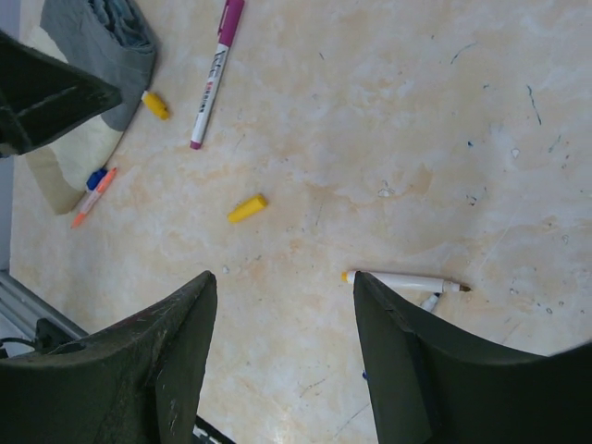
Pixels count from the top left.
Hand placement for shoving the magenta-capped pen near (x=208, y=97) away from the gripper: left or right side of it, from the camera's view?
[A] left
[B] right
B

In standard image pixel coordinates, would the check x(the magenta-capped pen near (x=208, y=97)) > x(the white pen near (x=400, y=282)) pass?
[A] no
[B] yes
A

From the camera's view, a person staring at the yellow cap near (x=255, y=203) hears 'look at the white pen near (x=400, y=282)'. Which way do they turn, right or left?
[A] left
[B] right
B

